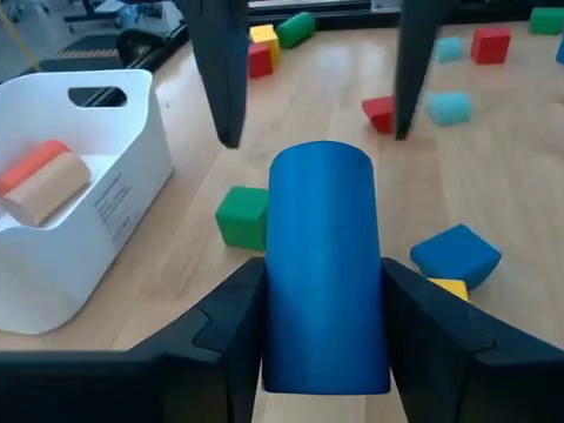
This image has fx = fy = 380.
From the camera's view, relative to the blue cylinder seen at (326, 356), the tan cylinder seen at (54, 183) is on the left.
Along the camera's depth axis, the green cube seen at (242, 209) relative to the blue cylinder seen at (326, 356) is farther.
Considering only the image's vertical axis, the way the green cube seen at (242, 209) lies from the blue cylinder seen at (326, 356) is up.
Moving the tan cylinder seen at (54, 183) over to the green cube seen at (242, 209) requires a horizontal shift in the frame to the right.
